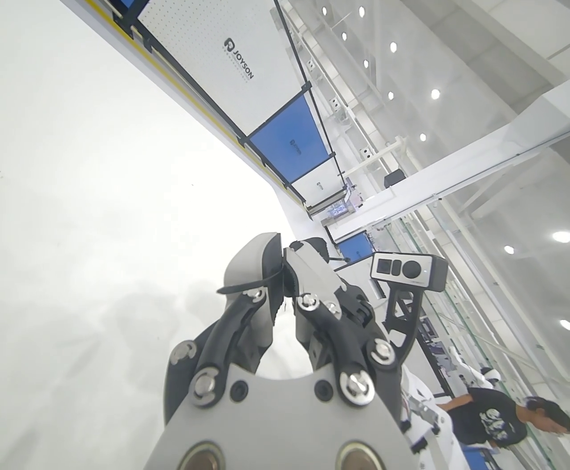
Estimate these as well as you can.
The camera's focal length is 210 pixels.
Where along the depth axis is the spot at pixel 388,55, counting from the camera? Approx. 3.6 m
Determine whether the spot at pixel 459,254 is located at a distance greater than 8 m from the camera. No
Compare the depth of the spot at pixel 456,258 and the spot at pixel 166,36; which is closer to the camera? The spot at pixel 166,36
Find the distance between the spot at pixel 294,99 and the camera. Approx. 2.1 m
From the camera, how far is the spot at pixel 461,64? Approx. 2.6 m
